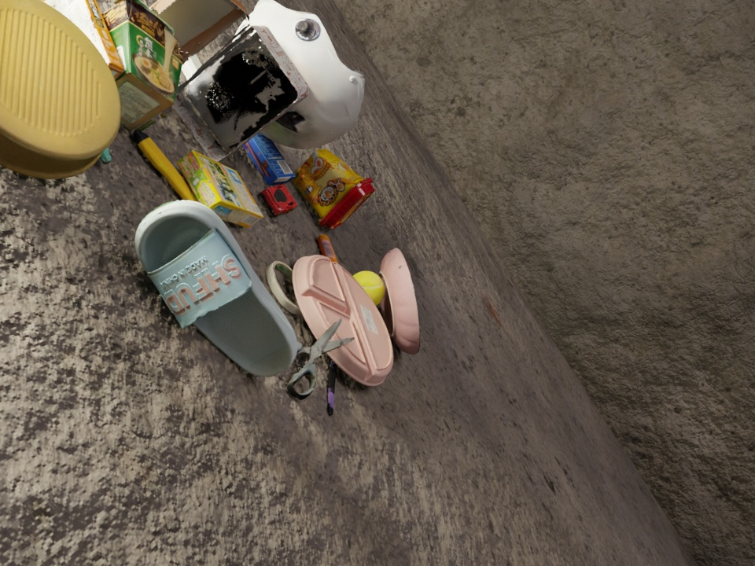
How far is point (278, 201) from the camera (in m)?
1.188
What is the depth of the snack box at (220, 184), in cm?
100.4
